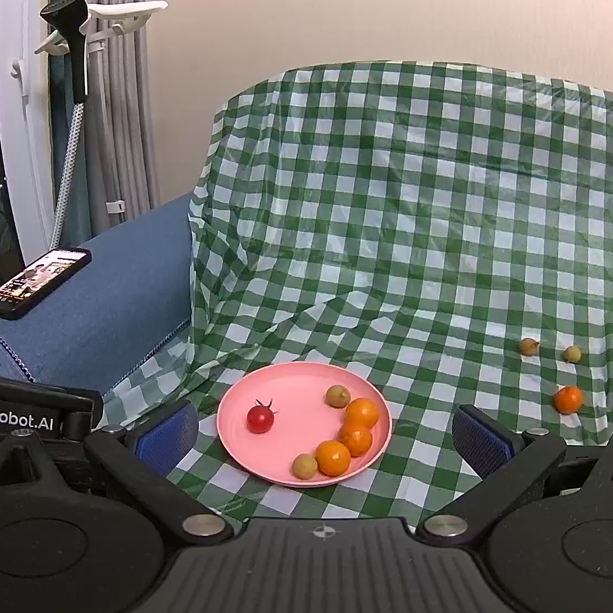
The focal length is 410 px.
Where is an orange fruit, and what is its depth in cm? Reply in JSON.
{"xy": [331, 456], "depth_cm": 39.6}
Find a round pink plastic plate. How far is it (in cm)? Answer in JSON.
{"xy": [295, 386], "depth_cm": 52.1}
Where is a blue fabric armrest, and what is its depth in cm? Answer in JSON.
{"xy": [96, 327], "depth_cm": 42.7}
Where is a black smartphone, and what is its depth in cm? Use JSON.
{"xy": [44, 275], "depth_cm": 41.6}
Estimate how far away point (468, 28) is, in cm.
70.0
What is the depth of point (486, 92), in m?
0.659
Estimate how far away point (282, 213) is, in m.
0.756
